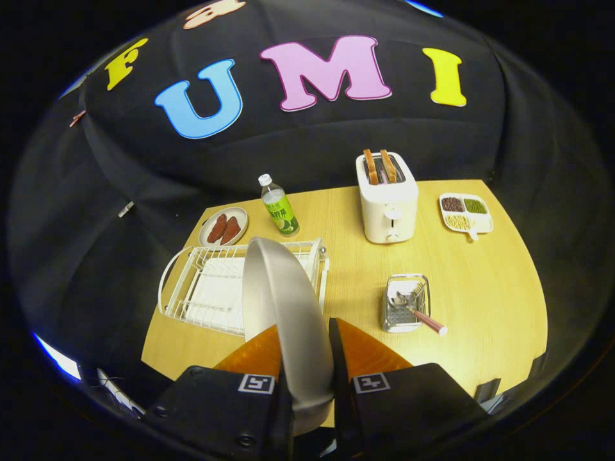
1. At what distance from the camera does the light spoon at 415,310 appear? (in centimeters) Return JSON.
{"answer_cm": 31.5}
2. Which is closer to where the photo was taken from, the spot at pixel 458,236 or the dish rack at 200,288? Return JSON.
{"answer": "spot at pixel 458,236"}
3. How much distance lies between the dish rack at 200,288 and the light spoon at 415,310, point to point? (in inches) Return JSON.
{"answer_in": 21.4}
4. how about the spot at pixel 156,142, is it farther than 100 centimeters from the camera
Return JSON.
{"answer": false}
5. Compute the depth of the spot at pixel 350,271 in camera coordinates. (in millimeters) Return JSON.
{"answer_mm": 460}
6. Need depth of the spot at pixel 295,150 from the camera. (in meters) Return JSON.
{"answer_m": 0.666}
